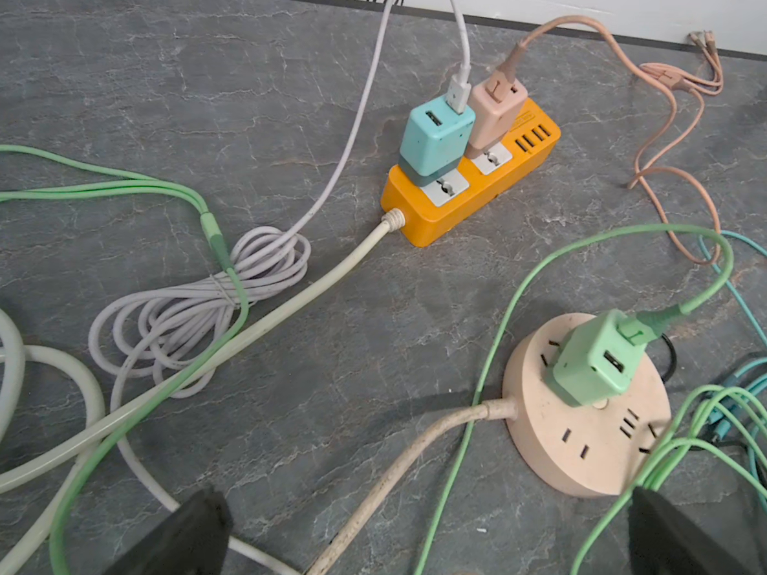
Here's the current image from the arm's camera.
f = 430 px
the teal charger located at (433, 138) fingertip range (millimeters) = 203
gap fingertips the orange power strip (millimeters) = 238
planar fingertip move to the pink charger located at (496, 112) (millimeters; positive means right and up) = +48, +42
forward reach from fingertips to the round socket (millimeters) = 112
forward gripper travel left to the pink charger located at (496, 112) (millimeters) = 230
left or right from the jaws to the round socket = right
